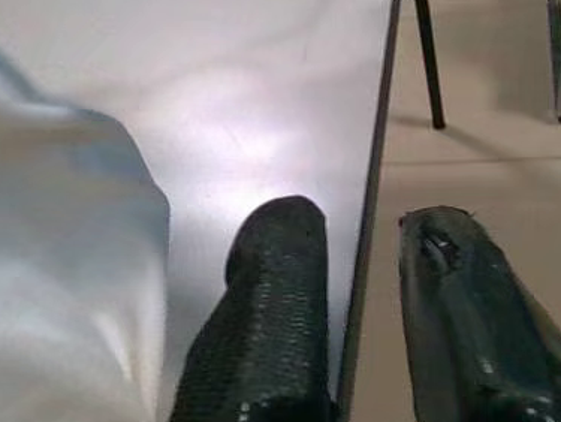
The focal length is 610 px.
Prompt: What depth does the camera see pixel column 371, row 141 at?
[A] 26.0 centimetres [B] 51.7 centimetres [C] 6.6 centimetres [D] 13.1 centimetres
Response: [A] 26.0 centimetres

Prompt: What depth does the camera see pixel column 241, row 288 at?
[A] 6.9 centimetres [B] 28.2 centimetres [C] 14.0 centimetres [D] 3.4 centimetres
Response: [A] 6.9 centimetres

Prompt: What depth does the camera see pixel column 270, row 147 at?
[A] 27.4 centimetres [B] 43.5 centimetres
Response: [A] 27.4 centimetres

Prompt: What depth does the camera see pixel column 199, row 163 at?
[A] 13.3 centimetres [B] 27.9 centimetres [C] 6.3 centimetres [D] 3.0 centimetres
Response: [B] 27.9 centimetres

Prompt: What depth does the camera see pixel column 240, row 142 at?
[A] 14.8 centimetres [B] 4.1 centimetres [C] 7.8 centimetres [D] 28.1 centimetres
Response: [D] 28.1 centimetres

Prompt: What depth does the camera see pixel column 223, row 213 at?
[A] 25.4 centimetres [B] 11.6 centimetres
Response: [A] 25.4 centimetres

